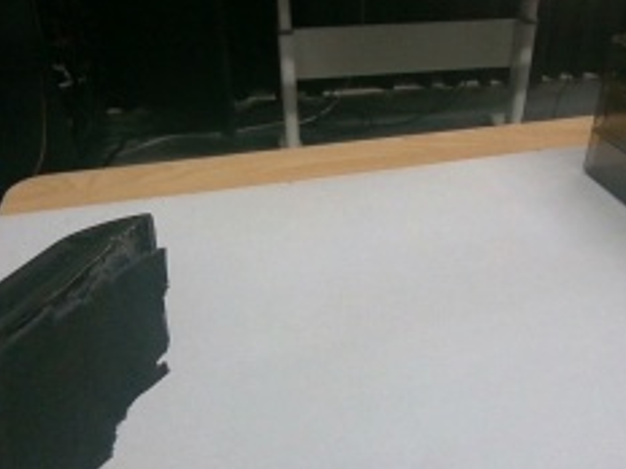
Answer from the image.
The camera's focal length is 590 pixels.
Comparing the spot at x=36, y=181 with the spot at x=559, y=216, the object at greater depth is the spot at x=36, y=181.
From the viewpoint of this photo, the spot at x=532, y=419 is 0.24 meters away.
The z-distance from the camera to the spot at x=60, y=103 is 1.46 meters.
Checking the spot at x=379, y=122 against the spot at x=219, y=52, the one with less depth is the spot at x=219, y=52.
From where the picture was taken, the spot at x=454, y=52 is about 1.84 meters away.
